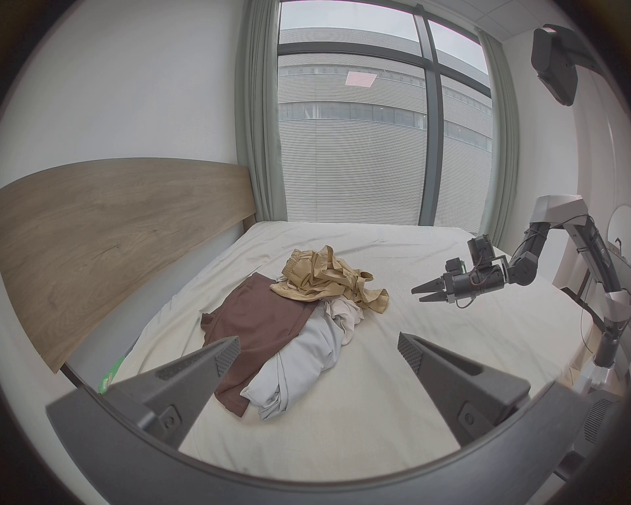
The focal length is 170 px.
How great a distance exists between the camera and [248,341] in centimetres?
31.1

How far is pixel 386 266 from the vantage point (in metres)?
0.719

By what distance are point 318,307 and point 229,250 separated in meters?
0.635

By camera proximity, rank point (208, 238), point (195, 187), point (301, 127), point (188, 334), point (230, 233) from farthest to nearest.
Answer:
point (301, 127)
point (230, 233)
point (208, 238)
point (195, 187)
point (188, 334)

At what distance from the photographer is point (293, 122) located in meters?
1.226

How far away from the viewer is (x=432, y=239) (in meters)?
1.033

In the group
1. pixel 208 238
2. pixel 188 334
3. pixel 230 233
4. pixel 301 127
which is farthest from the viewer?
pixel 301 127

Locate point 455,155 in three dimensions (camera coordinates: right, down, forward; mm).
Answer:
(1306, -906, 1177)

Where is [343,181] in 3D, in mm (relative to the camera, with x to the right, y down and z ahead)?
(237, -621, 1418)

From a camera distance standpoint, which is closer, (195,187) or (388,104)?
(195,187)

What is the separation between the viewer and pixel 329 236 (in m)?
1.071

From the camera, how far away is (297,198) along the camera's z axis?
1.463m

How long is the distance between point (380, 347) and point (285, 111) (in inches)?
66.93

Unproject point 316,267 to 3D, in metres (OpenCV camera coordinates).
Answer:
(0.001, 0.047, 0.520)

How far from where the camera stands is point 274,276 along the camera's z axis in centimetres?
63.2

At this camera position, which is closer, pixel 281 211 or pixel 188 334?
pixel 188 334

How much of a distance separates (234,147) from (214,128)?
1.032ft

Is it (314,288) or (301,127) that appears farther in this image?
(301,127)

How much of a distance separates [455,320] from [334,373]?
0.400m

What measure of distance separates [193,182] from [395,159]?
1.539m

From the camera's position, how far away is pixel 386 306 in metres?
0.493

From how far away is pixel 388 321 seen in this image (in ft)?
1.437

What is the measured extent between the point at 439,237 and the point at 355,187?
2.674 feet
